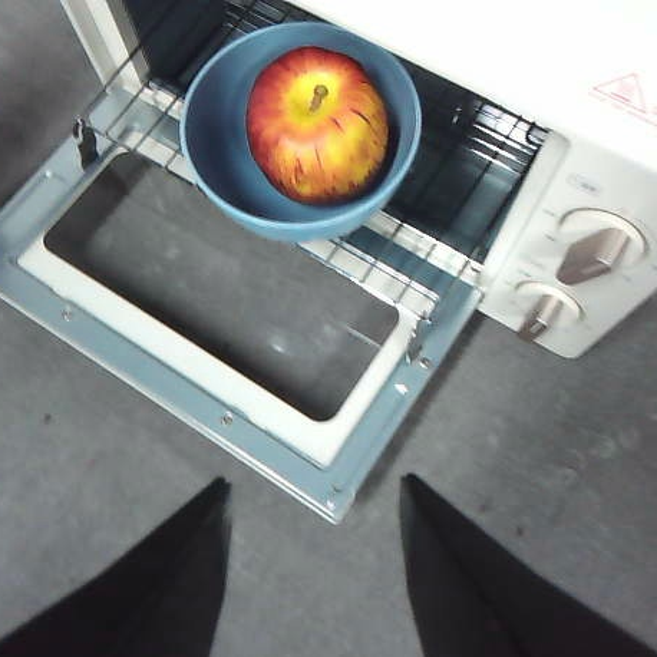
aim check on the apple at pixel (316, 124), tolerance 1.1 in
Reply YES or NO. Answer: NO
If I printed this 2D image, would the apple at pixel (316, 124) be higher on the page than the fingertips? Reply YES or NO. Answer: YES
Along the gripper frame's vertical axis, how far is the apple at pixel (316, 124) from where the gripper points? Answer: up: 2.3 in
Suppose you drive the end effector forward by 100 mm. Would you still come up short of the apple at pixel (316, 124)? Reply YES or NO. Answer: YES
